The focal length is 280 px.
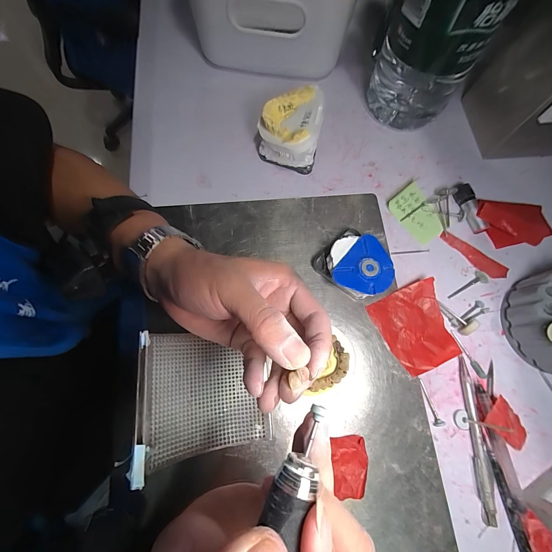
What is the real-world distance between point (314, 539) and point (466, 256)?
1.055 ft

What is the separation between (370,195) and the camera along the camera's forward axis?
1.112ft

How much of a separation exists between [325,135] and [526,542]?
451 mm

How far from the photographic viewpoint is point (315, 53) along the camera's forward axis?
35.2 cm

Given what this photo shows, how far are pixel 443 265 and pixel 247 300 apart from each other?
26.0cm

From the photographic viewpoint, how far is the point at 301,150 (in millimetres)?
294

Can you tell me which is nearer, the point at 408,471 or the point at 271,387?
the point at 271,387

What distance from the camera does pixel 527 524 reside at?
24.0 centimetres

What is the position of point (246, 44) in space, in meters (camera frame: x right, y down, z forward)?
(-0.036, -0.284, 0.344)

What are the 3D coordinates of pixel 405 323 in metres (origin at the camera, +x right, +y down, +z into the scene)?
(0.136, 0.049, 0.293)

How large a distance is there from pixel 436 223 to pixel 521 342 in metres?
0.15

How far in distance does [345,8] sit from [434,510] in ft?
1.67

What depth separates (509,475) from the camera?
0.25m

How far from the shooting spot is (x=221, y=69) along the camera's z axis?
0.38 metres

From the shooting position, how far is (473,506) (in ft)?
0.82

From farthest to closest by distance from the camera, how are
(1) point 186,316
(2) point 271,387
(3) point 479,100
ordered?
1. (3) point 479,100
2. (1) point 186,316
3. (2) point 271,387

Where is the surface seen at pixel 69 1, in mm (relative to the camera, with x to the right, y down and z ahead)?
(-527, -700, 714)

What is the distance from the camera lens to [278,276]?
0.19 m

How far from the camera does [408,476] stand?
254 mm

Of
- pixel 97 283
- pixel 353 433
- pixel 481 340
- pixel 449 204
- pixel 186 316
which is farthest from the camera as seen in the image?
pixel 449 204

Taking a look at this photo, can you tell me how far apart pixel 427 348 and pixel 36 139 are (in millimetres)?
442

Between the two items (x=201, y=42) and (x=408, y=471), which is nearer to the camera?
(x=408, y=471)

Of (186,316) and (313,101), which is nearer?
(186,316)
